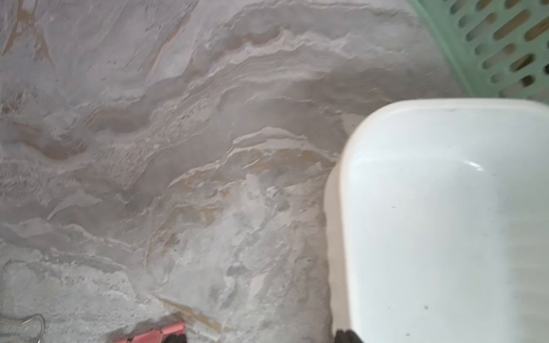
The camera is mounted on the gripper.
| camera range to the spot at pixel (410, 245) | 22 centimetres |
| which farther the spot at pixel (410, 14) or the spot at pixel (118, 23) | the spot at pixel (410, 14) |
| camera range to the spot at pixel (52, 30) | 21 centimetres |
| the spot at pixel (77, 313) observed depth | 18 centimetres |
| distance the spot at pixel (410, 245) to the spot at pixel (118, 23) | 28 centimetres |
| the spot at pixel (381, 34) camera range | 25 centimetres |
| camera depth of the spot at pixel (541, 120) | 19 centimetres |
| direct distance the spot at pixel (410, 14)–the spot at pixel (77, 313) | 34 centimetres |
